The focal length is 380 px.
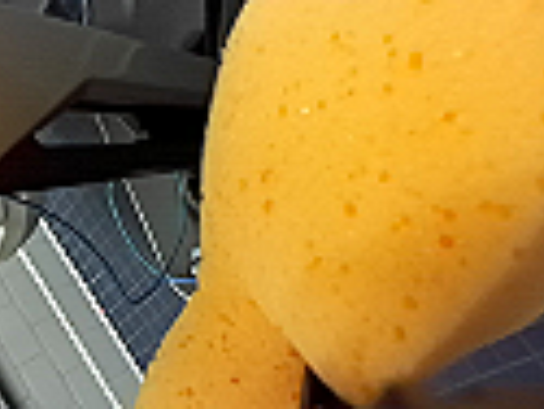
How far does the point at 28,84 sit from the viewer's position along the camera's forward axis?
158mm

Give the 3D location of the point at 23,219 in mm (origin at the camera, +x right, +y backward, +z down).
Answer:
(-394, -607, 24)

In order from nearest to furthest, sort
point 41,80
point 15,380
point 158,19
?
point 41,80 → point 158,19 → point 15,380

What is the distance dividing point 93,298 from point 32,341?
6.74 inches

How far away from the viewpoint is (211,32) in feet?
1.585

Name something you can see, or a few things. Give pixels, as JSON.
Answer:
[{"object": "orange sponge", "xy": [402, 189]}]

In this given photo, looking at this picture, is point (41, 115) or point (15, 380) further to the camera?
point (15, 380)

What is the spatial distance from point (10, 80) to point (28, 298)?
3.394ft

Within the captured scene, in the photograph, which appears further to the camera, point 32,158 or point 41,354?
point 41,354

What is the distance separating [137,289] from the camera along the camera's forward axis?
0.973 metres

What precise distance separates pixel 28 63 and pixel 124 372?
3.383 feet

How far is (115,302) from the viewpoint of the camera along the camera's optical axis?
1.025 metres

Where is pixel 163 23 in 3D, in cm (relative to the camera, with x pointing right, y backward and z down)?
(-14.5, -50.9, -24.1)

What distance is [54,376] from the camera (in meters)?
0.940

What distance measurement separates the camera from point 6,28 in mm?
151

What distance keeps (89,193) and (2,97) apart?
90.7 cm

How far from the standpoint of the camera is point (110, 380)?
3.233ft

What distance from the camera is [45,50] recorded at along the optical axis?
16.4cm
